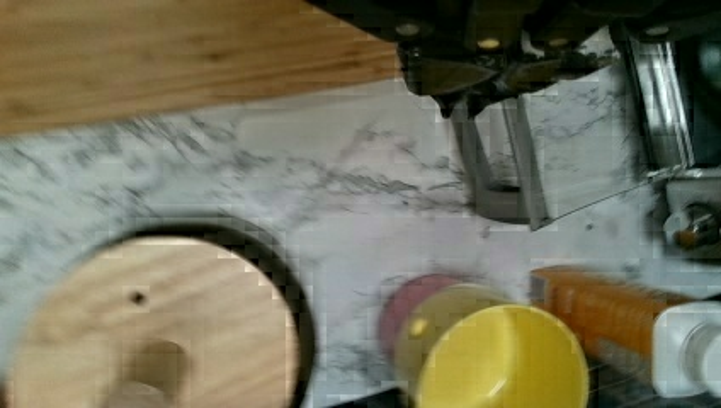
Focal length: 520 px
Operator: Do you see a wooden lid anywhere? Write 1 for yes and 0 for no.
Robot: 1
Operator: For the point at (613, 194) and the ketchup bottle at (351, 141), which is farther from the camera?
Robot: No ketchup bottle in this image.
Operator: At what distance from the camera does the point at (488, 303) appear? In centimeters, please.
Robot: 32.3
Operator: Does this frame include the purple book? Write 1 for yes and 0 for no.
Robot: 0
